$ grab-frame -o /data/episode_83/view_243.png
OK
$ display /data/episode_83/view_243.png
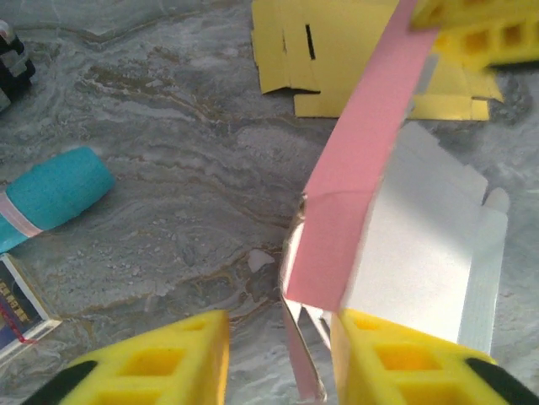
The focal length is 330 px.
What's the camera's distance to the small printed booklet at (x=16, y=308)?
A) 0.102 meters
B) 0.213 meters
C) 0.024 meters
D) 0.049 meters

B)

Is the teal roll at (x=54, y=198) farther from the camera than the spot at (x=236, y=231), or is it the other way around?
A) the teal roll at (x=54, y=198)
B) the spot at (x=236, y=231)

B)

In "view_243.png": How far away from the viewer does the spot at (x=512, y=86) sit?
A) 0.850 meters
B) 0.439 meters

B)

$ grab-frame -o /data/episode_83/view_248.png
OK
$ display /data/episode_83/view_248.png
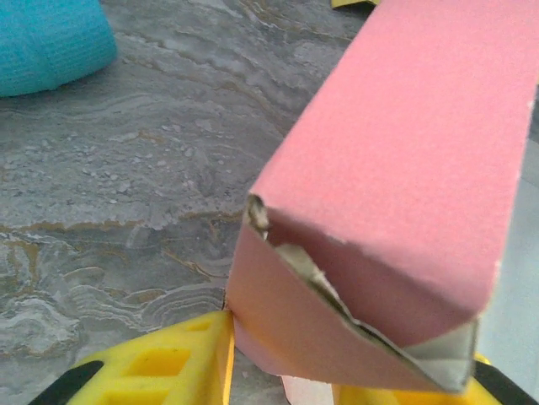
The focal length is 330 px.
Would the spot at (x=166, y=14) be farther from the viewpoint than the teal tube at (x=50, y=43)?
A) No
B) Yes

B)

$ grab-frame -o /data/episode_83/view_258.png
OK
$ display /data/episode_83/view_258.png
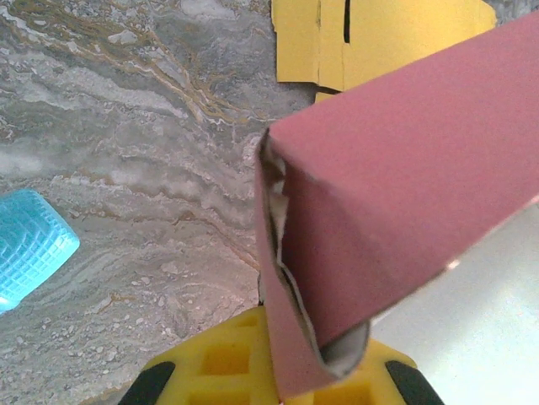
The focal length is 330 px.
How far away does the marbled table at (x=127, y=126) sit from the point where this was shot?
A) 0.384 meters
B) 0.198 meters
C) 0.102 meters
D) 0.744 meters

B)

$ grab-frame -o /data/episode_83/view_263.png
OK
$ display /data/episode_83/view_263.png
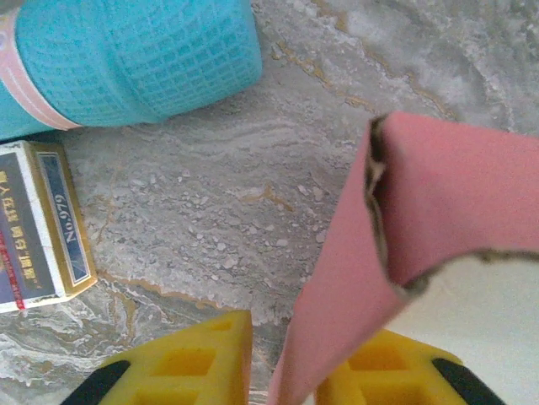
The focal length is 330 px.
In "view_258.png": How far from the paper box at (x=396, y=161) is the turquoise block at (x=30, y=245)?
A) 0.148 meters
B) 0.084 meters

A)

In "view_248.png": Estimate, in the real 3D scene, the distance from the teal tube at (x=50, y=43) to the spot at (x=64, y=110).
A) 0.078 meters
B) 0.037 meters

B)

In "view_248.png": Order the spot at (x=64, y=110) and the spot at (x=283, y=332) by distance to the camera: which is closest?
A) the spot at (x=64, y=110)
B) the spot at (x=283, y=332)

B)

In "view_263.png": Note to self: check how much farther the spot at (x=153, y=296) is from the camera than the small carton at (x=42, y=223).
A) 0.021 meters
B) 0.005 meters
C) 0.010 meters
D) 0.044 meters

A)

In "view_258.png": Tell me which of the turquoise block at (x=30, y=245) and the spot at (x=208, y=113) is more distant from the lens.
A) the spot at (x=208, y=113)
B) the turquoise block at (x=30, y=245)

A)

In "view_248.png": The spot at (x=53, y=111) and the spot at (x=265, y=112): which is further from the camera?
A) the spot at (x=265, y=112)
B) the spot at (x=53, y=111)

A)

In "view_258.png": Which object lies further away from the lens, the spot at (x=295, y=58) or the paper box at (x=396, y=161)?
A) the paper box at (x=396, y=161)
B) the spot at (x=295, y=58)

B)

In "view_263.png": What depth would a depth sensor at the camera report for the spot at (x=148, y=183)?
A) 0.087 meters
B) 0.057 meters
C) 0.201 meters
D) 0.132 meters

D)

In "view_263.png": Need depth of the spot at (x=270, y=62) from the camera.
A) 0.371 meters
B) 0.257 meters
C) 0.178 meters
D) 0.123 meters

D)

